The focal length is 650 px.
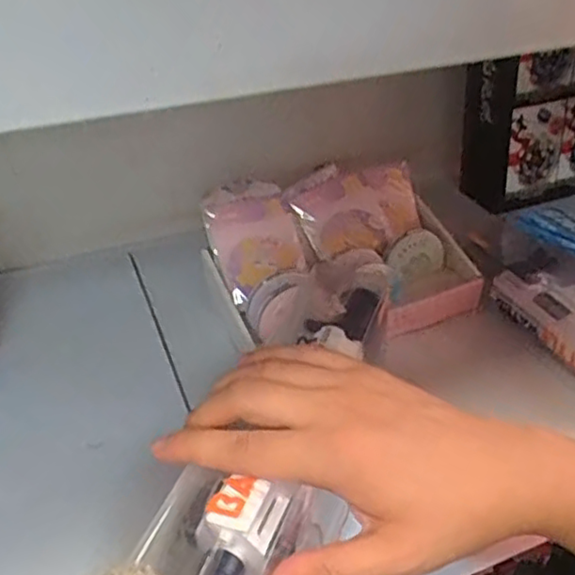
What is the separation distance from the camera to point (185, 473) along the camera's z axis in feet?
1.082

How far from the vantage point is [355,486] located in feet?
0.983

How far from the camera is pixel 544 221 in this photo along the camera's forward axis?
0.671 metres

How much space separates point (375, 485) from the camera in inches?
11.72

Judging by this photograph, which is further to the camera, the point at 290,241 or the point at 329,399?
the point at 290,241

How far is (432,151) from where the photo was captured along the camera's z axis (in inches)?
34.10

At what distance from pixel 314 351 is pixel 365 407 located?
0.053 meters

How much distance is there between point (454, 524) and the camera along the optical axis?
296 mm

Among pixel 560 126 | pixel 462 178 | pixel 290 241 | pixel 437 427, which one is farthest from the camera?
pixel 462 178

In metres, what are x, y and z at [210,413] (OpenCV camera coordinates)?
(-0.039, 0.064, 0.335)

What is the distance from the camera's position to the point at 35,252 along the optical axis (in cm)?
81.7

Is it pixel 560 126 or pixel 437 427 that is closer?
pixel 437 427

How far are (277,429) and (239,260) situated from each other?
33.4cm

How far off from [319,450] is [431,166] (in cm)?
65.6

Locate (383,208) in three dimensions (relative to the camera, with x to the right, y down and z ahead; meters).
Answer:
(0.102, -0.084, 0.685)

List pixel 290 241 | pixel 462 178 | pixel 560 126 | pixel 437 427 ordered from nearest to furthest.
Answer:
pixel 437 427, pixel 290 241, pixel 560 126, pixel 462 178

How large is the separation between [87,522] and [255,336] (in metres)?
0.305

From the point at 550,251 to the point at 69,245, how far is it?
22.29 inches

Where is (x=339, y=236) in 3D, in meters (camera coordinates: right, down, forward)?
(0.055, -0.053, 0.683)

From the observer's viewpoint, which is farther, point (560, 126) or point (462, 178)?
point (462, 178)

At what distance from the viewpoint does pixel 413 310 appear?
615 millimetres

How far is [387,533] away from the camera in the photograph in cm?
29.4

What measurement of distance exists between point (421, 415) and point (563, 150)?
2.015 ft
